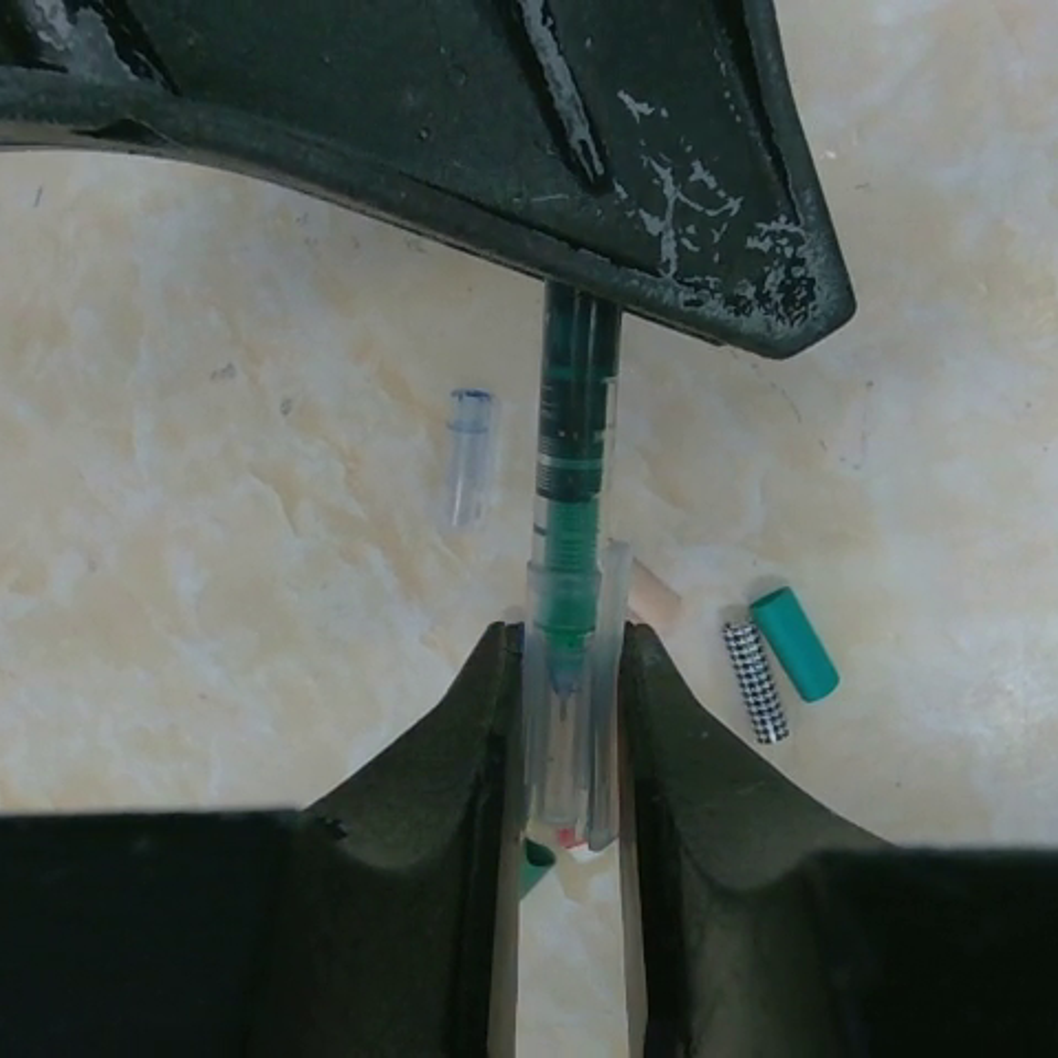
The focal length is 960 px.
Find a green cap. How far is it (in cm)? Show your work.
Location: (776, 611)
Edges: (767, 595), (826, 694)
Apparent size = √((826 - 767)² + (694 - 595)²) = 115 px
Real size ≈ 3.1 cm
Depth = focal length · real size / apparent size = 960 · 3.1 / 115 = 25.9 cm
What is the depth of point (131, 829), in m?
0.034
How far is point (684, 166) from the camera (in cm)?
10.5
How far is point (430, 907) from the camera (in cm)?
4.5
